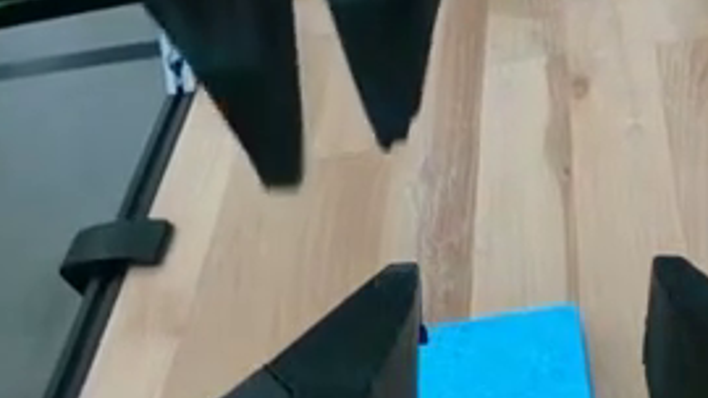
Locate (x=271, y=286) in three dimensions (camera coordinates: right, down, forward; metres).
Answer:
(-0.038, 0.042, 0.415)

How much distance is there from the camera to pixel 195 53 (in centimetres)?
23.1

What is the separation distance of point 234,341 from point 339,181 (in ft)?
0.325

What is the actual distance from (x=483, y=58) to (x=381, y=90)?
196 mm

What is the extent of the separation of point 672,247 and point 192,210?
0.821 feet

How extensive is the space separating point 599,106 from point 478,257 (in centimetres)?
10.6

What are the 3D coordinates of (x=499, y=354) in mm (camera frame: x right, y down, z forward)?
(58, 61, 332)

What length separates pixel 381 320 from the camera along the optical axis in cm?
8.7

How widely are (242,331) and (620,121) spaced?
20.8cm

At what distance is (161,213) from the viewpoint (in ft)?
1.555

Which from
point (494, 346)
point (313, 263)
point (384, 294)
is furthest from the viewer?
point (313, 263)

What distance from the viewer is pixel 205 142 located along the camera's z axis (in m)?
0.503

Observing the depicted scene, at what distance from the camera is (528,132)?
1.390ft

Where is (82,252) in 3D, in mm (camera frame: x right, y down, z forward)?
(-141, 28, 463)

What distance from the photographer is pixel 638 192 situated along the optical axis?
14.86 inches

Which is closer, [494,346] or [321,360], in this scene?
[321,360]

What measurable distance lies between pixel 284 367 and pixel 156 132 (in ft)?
1.643

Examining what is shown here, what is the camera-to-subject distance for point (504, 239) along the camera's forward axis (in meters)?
0.387

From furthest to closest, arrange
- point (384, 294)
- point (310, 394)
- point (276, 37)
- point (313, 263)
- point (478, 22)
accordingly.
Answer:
1. point (478, 22)
2. point (313, 263)
3. point (276, 37)
4. point (384, 294)
5. point (310, 394)

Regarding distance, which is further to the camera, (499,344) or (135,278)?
(135,278)

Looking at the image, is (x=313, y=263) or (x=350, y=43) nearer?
(x=350, y=43)

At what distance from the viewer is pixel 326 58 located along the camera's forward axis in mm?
519

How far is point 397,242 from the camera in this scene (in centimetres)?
40.7
